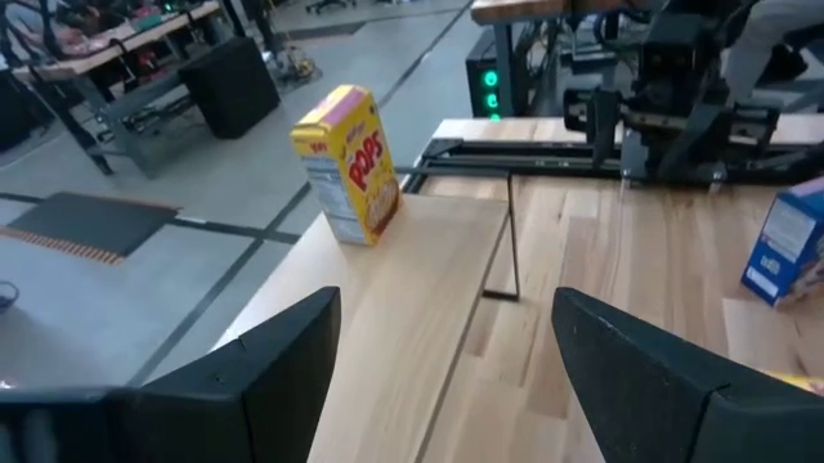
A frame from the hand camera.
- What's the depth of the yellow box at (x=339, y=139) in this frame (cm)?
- approximately 32.9cm
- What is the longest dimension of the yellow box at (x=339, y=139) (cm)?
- approximately 12.9cm
